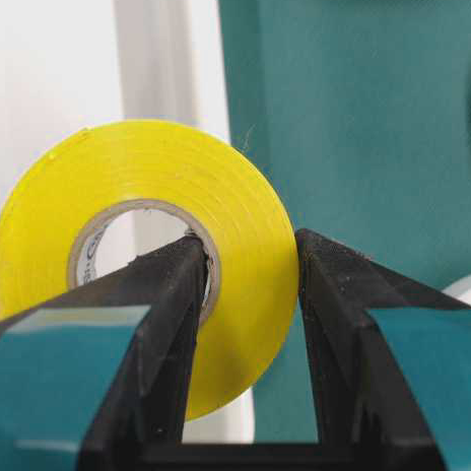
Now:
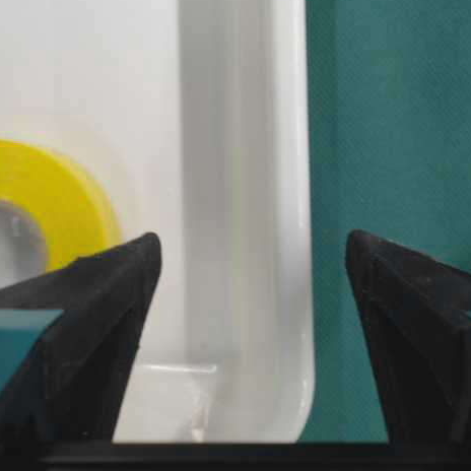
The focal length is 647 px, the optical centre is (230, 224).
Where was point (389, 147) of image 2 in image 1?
[319, 197]
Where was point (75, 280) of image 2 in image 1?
on the gripper
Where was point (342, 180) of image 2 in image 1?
hidden
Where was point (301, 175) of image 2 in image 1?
hidden
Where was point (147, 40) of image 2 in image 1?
[97, 111]
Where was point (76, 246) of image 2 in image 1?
hidden
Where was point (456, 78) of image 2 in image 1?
[376, 131]
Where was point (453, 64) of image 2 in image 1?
[373, 119]
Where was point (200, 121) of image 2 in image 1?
hidden
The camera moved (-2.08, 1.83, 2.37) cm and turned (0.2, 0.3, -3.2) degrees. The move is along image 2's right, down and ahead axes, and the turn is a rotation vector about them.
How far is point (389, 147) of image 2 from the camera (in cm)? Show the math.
Match in image 1: (319, 197)
Lens distortion: small
Corrected for the turn = (319, 197) rotated by (-0.2, -0.3, 3.2) degrees = (317, 204)
Parallax in x = 317 - 389 = -72 px
Pixels from centre = 317 - 230 = 87 px
Depth = (focal length · move right - pixels from centre · move ahead) / parallax = (647 · (-2.08) - 87 · 2.37) / (-72) = (-1345.76 - 206.19) / (-72) = -1551.95 / (-72) = 21.6 cm
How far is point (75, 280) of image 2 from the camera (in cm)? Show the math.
Match in image 1: it moves with the camera, so can't triangulate
Depth by eye ≈ 12.1 cm
